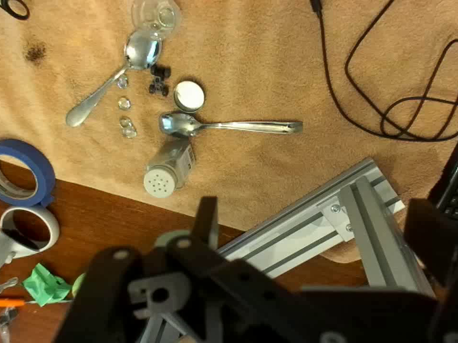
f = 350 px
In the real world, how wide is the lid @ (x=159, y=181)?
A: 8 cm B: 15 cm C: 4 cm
C
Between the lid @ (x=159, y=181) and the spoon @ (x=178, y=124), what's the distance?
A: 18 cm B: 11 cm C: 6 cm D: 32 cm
B
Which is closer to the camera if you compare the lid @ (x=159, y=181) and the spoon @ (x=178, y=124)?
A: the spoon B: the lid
B
